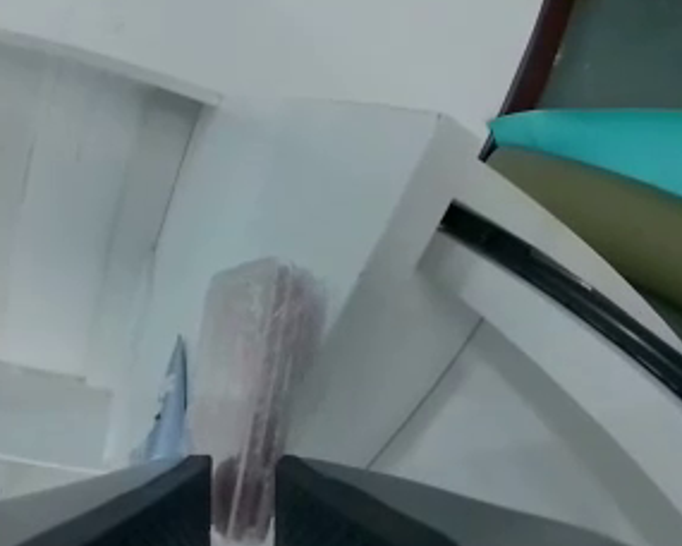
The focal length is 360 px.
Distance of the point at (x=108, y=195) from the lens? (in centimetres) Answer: ~55.3 cm
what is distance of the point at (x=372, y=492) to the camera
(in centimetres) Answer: ~8.5 cm
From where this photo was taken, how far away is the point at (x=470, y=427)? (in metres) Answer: ~0.199 m
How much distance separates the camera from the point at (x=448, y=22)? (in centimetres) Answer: ~70.3 cm
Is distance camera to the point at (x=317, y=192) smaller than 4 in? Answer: nope
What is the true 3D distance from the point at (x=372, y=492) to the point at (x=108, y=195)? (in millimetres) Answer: ~661 mm
